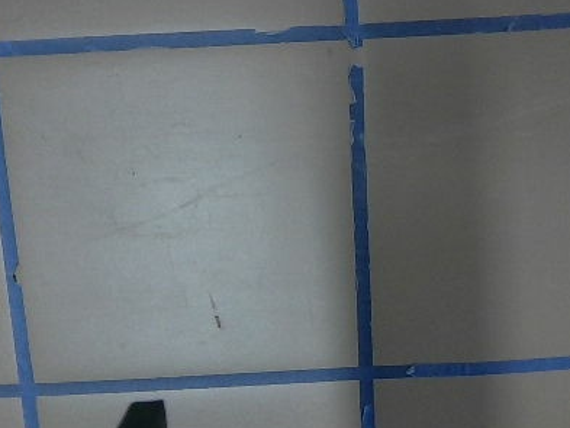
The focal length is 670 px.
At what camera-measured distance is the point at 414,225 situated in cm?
46.0

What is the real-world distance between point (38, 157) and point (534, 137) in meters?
0.333

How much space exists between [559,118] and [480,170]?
6.2 cm

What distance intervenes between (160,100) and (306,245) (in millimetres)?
139

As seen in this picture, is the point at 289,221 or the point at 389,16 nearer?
the point at 389,16

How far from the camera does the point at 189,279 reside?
1.558 ft

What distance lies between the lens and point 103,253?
0.473m

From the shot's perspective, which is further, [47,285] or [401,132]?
[47,285]

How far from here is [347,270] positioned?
470mm

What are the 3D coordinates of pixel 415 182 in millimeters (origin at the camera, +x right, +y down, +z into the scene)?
(89, -22, 453)

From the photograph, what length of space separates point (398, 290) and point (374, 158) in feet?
0.313

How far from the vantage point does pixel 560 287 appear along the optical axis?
467mm

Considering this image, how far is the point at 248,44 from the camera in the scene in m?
0.435

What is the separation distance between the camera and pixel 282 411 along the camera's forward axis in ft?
1.630

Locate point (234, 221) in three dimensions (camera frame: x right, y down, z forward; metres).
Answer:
(-0.035, 0.005, 0.464)

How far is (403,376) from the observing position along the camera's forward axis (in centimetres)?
48.7

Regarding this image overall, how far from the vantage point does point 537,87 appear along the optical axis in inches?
17.12

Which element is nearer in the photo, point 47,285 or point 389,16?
point 389,16

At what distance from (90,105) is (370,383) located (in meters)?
0.275

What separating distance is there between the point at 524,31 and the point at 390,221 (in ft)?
0.503

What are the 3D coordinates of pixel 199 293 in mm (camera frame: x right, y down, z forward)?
(-59, 55, 477)
